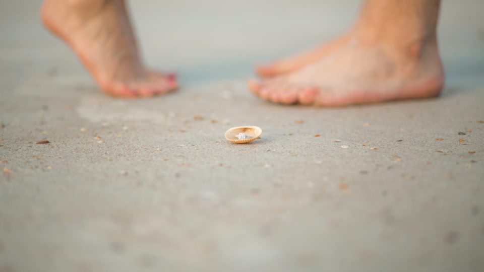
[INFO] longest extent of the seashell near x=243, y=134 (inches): 1.6
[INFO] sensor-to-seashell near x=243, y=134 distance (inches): 29.5
